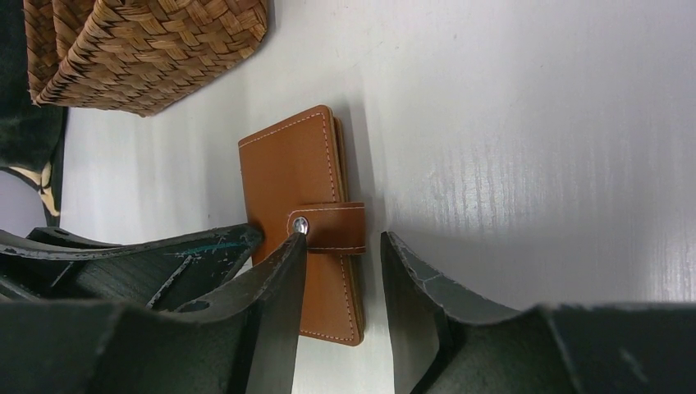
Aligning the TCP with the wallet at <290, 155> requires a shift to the left.
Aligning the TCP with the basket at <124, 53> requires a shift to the left.
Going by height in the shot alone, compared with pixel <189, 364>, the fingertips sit higher.
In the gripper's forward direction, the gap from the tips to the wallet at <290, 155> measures 4.2 centimetres.
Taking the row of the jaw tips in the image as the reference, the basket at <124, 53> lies above it.
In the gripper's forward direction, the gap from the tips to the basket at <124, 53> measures 9.4 centimetres.
